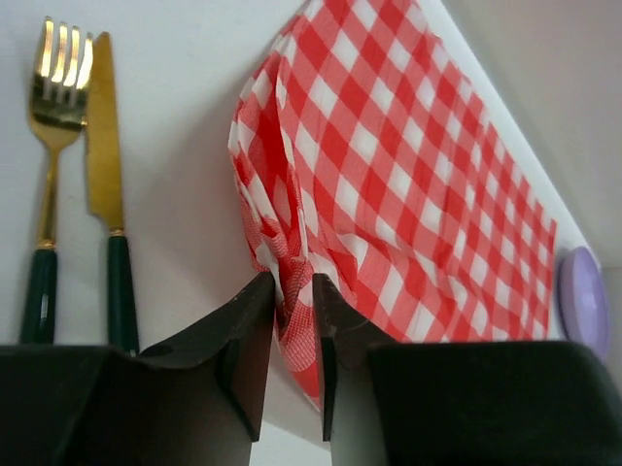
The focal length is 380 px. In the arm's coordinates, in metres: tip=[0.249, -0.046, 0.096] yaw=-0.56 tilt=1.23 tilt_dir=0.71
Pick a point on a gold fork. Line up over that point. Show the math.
Gold fork: at (54, 126)
Where the gripper would land: (294, 280)
Offset right in the picture ≈ -0.082 m
Offset up in the picture ≈ 0.076 m
Picture right, in the arm's axes = (cos(yaw), sin(yaw)) = (cos(-0.56), sin(-0.56)) = (0.847, -0.531)
Picture up, in the arm's axes = (-sin(yaw), cos(yaw)) = (0.531, 0.847)
Move = offset right × picture right + offset up × picture up = -0.082 × (0.847, -0.531) + 0.076 × (0.531, 0.847) = (-0.029, 0.108) m
Target = tip + move = (0.249, -0.046) + (-0.029, 0.108) = (0.220, 0.062) m
Distance to move = √((-0.029)² + 0.108²) = 0.112 m
Lined up to begin with (within 0.02 m)? 0.112 ≥ 0.02, so no
